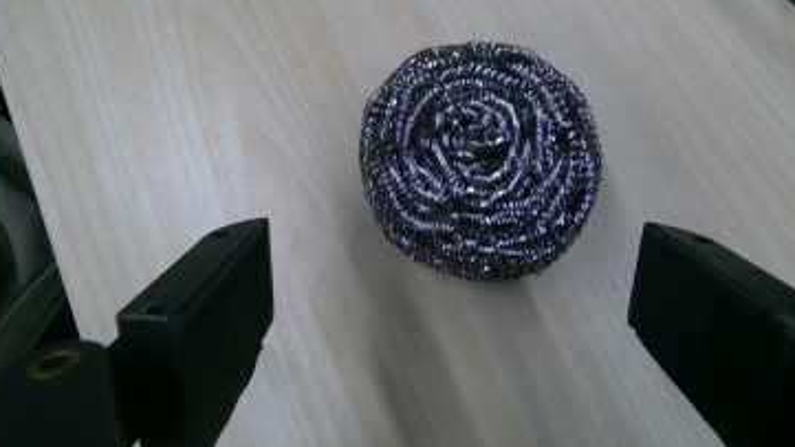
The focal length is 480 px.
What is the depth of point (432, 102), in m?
0.111
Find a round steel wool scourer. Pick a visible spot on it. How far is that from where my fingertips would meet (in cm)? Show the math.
Where the fingertips would meet: at (442, 236), depth ≈ 11.2 cm
Round steel wool scourer: at (481, 159), depth ≈ 10.7 cm
Ahead = object depth - fingertip depth = 10.7 - 11.2 = -0.5 cm
Right of the fingertips ≈ 0.8 cm
Down from the fingertips ≈ -1.7 cm
Straight-line distance = √(ahead² + right² + down²) = √((-0.5)² + 0.8² + (-1.7)²) = 1.9 cm
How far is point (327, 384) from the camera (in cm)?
13.6
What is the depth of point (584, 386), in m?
0.135
